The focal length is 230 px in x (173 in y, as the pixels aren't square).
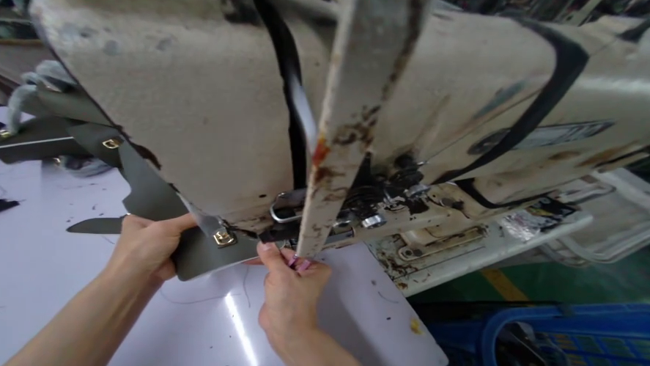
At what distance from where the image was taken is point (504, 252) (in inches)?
17.76

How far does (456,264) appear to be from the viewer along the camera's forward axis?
415mm

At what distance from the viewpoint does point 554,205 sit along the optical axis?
552 mm

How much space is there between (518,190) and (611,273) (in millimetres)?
2230

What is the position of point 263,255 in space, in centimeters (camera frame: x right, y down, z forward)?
(-6.5, 10.3, 23.4)

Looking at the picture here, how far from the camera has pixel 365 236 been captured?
300 mm

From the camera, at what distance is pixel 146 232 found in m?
0.21

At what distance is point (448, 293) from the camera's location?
1044mm

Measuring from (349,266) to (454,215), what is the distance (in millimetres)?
204

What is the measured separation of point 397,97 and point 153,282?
11.34 inches

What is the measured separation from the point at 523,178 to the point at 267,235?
0.27 meters

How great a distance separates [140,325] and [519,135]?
493 millimetres

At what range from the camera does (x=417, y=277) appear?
15.12 inches

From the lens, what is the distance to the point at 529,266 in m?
1.21

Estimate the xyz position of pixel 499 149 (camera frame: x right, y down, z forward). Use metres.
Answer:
(0.102, -0.025, 0.133)

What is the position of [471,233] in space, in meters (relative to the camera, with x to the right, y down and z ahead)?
(0.311, 0.141, 0.454)

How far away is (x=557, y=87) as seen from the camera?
0.334 feet
